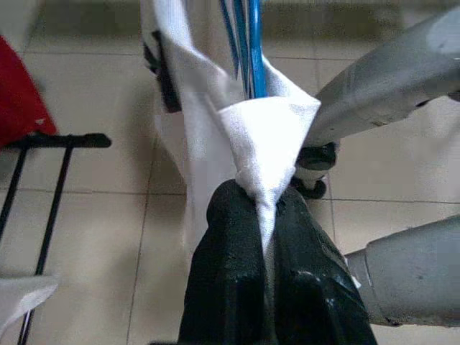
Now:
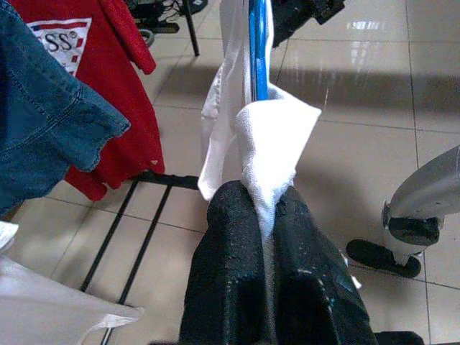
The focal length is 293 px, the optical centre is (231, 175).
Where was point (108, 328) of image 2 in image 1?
[26, 313]
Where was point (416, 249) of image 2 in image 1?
[320, 174]
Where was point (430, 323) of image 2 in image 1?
[334, 232]
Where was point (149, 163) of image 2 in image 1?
[34, 124]
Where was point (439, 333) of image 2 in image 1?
[341, 238]
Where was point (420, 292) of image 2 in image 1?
[326, 208]
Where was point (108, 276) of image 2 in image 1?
[14, 259]
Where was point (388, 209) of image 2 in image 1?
hidden
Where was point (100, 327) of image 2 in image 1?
[17, 316]
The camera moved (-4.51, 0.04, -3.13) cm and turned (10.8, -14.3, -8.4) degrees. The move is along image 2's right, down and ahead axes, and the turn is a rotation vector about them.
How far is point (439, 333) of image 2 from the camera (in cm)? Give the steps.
In image 1: (341, 238)
Lens distortion: small
With the camera's turn undone = (341, 238) rotated by (-10.8, 14.3, 8.4) degrees = (430, 339)
Disparity in x = 430 - 439 = -9 px, too small to triangulate
Depth ≈ 75.3 cm
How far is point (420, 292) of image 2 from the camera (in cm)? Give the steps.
In image 1: (326, 208)
Lens distortion: small
With the camera's turn undone = (326, 208) rotated by (-10.8, 14.3, 8.4) degrees = (411, 296)
Disparity in x = 411 - 420 = -9 px, too small to triangulate
Depth ≈ 80.1 cm
